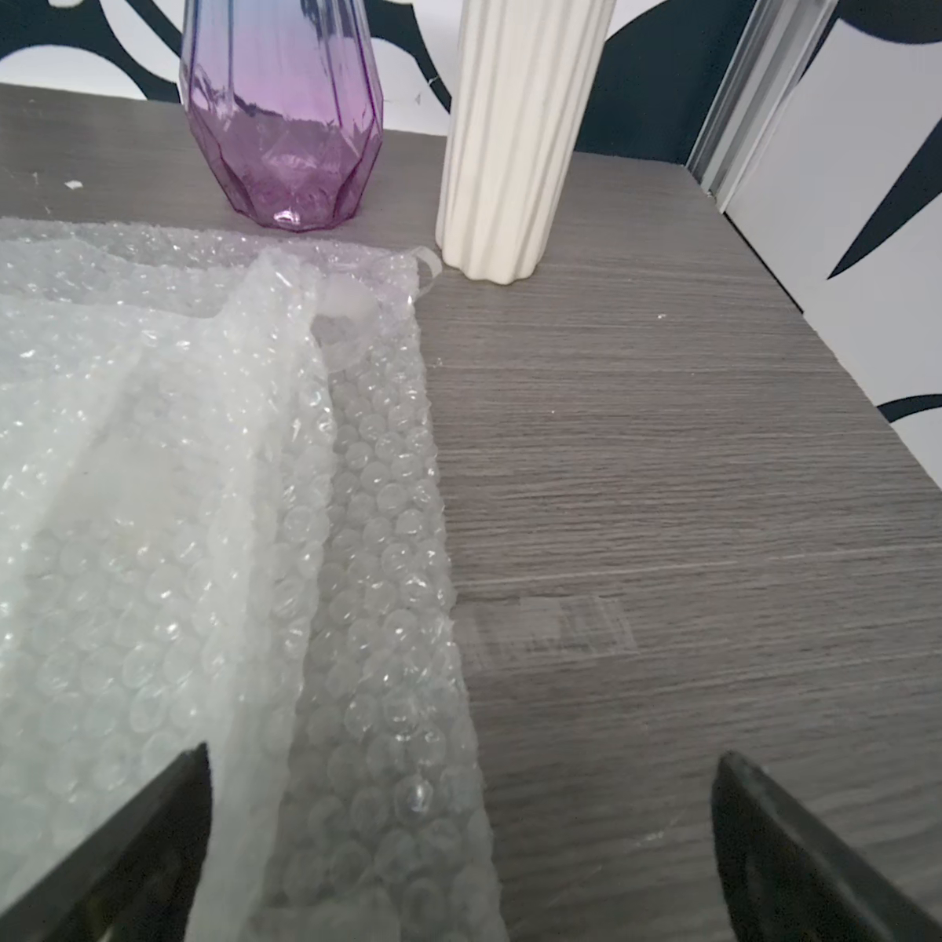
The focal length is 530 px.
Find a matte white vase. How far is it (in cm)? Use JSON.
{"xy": [510, 137], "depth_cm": 22.3}
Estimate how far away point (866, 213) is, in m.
0.350
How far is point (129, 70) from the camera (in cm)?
36.0
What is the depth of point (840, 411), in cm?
25.6
